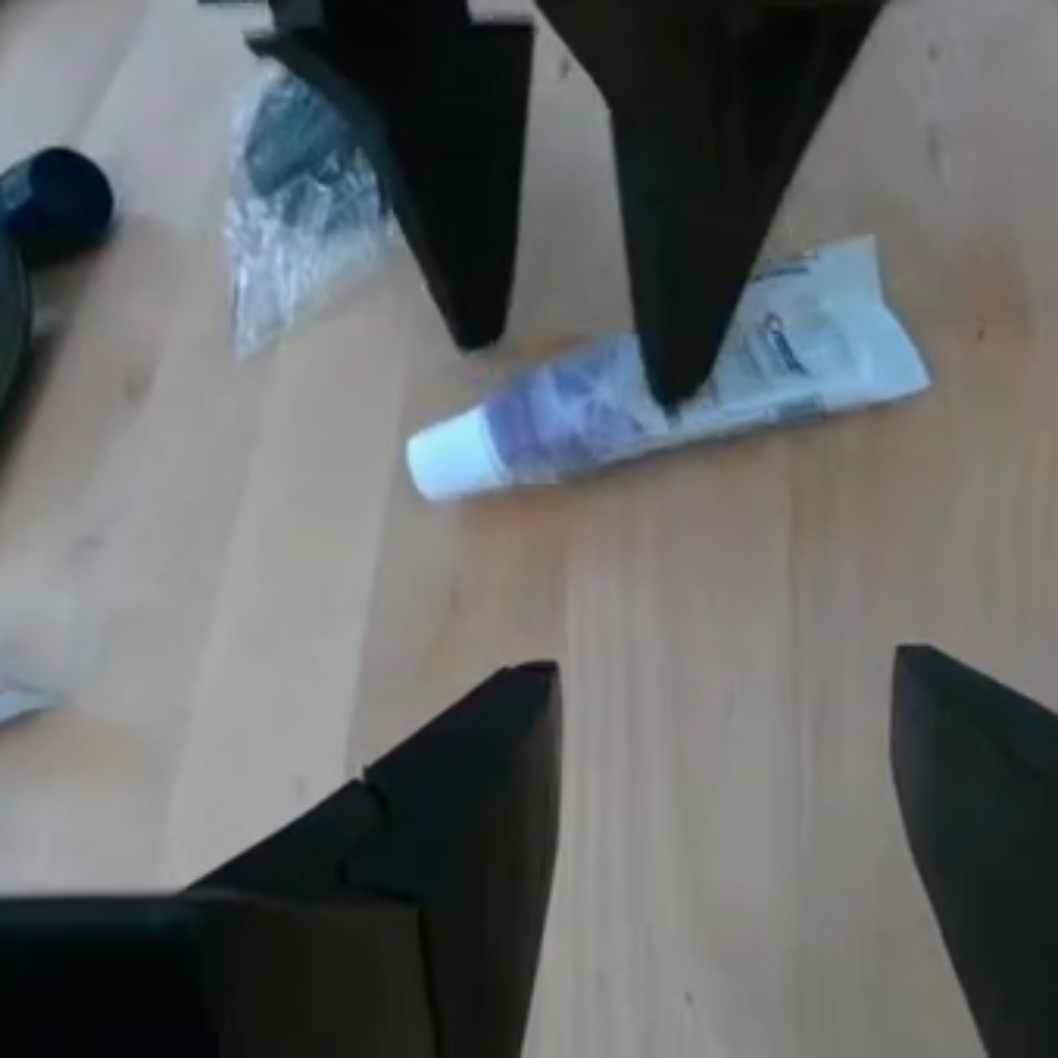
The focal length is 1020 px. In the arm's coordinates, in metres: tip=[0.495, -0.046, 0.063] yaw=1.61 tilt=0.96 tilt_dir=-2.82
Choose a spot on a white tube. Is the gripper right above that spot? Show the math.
White tube: pixel (791, 360)
Spot straight below the gripper: (845, 830)
Gap right in the image ≈ 0.001 m
Gap up in the image ≈ 0.087 m
Image right, in the arm's axes = (cos(yaw), sin(yaw)) = (cos(1.61), sin(1.61)) = (-0.039, 0.999)
Image up, in the arm's axes = (-sin(yaw), cos(yaw)) = (-0.999, -0.039)
Move = gap right · image right + gap up · image up = 0.001 · (-0.039, 0.999) + 0.087 · (-0.999, -0.039) = (-0.087, -0.002) m
Target = tip + move = (0.495, -0.046) + (-0.087, -0.002) = (0.408, -0.048) m
Distance to move = √((-0.087)² + (-0.002)²) = 0.087 m
Lined up (within 0.02 m)? 0.087 ≥ 0.02, so no
